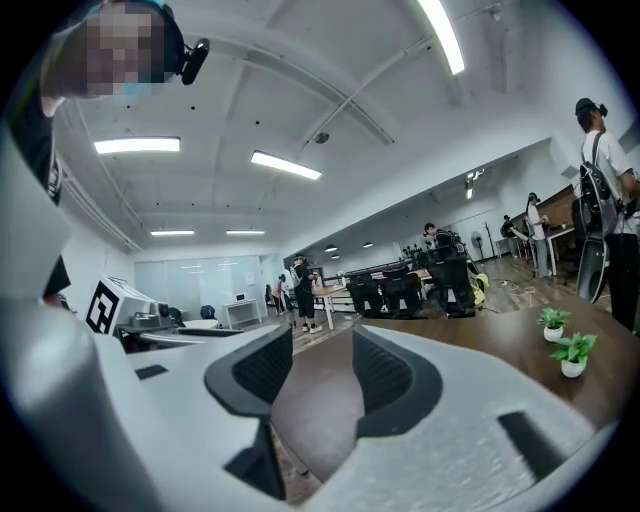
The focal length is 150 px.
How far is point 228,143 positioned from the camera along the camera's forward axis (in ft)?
7.361

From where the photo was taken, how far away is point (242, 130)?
2071 mm

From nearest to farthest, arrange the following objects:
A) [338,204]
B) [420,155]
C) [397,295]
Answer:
[397,295] → [420,155] → [338,204]

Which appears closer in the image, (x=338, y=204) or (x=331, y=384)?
(x=331, y=384)

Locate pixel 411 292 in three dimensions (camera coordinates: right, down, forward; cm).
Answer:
(125.1, 56.4, 187.2)

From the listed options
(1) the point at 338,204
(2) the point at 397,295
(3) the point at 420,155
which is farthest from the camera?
(1) the point at 338,204

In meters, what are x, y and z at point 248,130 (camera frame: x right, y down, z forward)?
(-1.295, -2.166, 2.107)

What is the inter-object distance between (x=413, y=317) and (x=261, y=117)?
13.292 ft

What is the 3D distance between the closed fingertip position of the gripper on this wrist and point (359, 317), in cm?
348.6

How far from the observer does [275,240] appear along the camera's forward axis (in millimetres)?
6322

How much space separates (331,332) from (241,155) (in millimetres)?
4000

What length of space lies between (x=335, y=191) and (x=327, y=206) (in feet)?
1.623

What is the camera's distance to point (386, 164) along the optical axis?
9.024ft

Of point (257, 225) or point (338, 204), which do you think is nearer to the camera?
point (338, 204)

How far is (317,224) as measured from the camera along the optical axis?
182.19 inches

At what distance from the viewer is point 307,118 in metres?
2.120

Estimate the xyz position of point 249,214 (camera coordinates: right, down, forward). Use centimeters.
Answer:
(-265.2, -138.4, 519.6)

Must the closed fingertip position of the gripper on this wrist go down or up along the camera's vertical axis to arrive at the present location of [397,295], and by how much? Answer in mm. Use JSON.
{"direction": "down", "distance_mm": 561}

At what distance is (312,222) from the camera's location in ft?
15.784

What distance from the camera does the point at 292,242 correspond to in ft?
19.449

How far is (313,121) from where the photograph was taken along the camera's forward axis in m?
2.198

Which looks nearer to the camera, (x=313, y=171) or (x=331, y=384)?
(x=331, y=384)

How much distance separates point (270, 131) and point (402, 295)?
3496mm

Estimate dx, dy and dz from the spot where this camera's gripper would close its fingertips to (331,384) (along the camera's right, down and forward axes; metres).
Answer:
(0.041, 0.389, 0.300)

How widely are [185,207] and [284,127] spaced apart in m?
3.955

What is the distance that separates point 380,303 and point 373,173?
2685mm

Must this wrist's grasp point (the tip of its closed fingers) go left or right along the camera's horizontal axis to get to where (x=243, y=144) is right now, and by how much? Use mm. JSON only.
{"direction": "left", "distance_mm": 1500}
